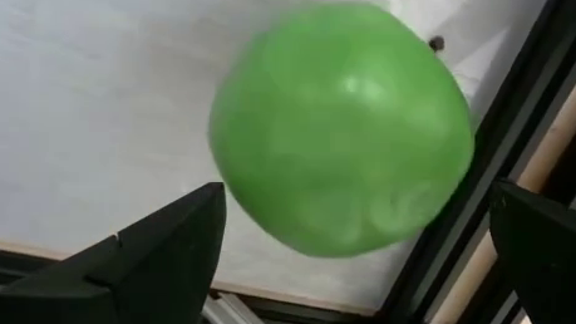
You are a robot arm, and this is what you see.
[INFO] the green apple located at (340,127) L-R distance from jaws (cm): 0.7 to the left
